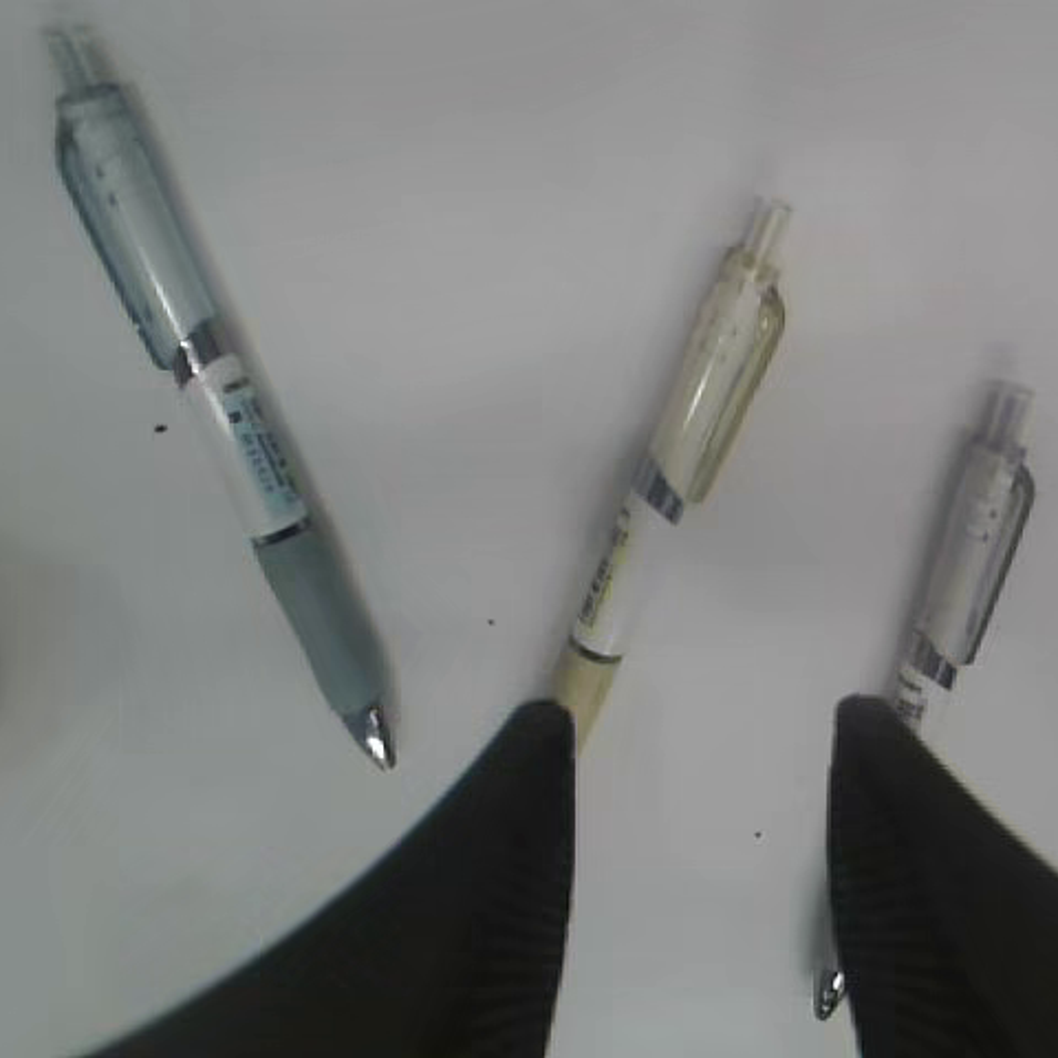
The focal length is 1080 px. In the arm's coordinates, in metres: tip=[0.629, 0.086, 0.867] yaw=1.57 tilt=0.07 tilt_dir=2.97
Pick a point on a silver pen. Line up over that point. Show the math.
Silver pen: pixel (102, 155)
Spot straight below the gripper: (693, 510)
Error right in the image ~ -0.102 m
Error up in the image ~ 0.066 m
Image right, in the arm's axes = (cos(yaw), sin(yaw)) = (cos(1.57), sin(1.57)) = (0.001, 1.000)
Image up, in the arm's axes = (-sin(yaw), cos(yaw)) = (-1.000, 0.001)
Move = error right * image right + error up * image up = -0.102 * (0.001, 1.000) + 0.066 * (-1.000, 0.001) = (-0.066, -0.102) m
Target = tip + move = (0.629, 0.086) + (-0.066, -0.102) = (0.563, -0.016) m
Length of the move = sqrt((-0.066)**2 + (-0.102)**2) = 0.121 m
Lined up before moving (within 0.02 m)? 0.121 >= 0.02, so no
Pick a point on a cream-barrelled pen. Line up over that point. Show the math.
Cream-barrelled pen: pixel (739, 325)
Spot straight below the gripper: (693, 510)
Error right in the image ~ 0.008 m
Error up in the image ~ 0.037 m
Image right, in the arm's axes = (cos(yaw), sin(yaw)) = (cos(1.57), sin(1.57)) = (0.001, 1.000)
Image up, in the arm's axes = (-sin(yaw), cos(yaw)) = (-1.000, 0.001)
Move = error right * image right + error up * image up = 0.008 * (0.001, 1.000) + 0.037 * (-1.000, 0.001) = (-0.037, 0.008) m
Target = tip + move = (0.629, 0.086) + (-0.037, 0.008) = (0.592, 0.094) m
Length of the move = sqrt((-0.037)**2 + 0.008**2) = 0.038 m
Lined up before moving (within 0.02 m)? 0.038 >= 0.02, so no
